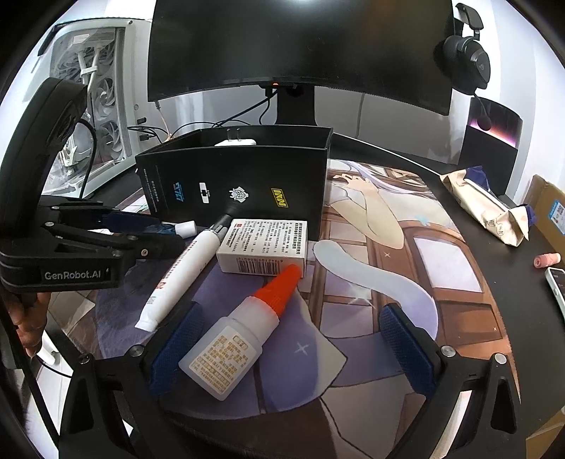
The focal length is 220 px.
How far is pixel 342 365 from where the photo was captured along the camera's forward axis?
0.094 meters

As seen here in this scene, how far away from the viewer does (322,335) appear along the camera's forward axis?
10.8 centimetres

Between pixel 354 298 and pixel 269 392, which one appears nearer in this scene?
pixel 269 392

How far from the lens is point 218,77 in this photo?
0.292 meters

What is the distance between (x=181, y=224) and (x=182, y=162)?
52 millimetres

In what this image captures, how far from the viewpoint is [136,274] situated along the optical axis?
5.37 inches

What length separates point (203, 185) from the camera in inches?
6.26

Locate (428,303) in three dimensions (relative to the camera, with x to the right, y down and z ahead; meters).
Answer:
(0.091, 0.039, 0.122)

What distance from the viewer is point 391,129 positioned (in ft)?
1.487

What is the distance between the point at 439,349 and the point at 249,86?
2.096ft

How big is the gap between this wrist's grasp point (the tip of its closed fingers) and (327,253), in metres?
0.051

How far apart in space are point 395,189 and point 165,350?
0.297 meters

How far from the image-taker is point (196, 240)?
0.140 m

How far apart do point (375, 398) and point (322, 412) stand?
0.026 m

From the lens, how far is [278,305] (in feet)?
0.348

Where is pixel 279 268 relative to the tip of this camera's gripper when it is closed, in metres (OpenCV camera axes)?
(-0.009, -0.022, 0.007)

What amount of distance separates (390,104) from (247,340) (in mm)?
570

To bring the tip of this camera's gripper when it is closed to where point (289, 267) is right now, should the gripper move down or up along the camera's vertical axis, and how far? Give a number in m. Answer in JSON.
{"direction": "up", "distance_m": 0.023}

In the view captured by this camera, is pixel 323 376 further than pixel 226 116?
No

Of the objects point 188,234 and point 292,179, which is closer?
point 292,179

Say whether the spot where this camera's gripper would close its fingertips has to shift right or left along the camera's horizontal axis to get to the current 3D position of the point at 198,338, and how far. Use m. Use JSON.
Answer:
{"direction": "left", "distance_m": 0.050}

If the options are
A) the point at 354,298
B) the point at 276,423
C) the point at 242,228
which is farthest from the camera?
the point at 242,228

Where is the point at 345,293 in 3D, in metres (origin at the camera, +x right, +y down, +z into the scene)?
(0.033, 0.030, 0.131)

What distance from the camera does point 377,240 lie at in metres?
0.174

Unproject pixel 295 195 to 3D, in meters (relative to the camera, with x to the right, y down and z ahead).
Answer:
(0.002, -0.036, 0.150)

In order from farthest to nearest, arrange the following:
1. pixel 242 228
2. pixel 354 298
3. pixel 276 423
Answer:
pixel 242 228 > pixel 354 298 > pixel 276 423

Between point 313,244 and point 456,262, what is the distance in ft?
0.430
